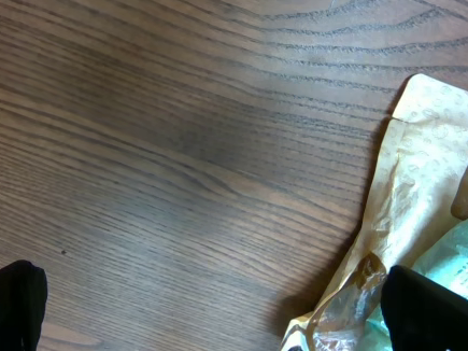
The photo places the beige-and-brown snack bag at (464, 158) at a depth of 18.7 centimeters.
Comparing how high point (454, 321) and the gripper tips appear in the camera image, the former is lower.
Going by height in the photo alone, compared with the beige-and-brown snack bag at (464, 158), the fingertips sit lower.
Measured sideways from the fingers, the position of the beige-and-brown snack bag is 13.8 centimeters to the right.
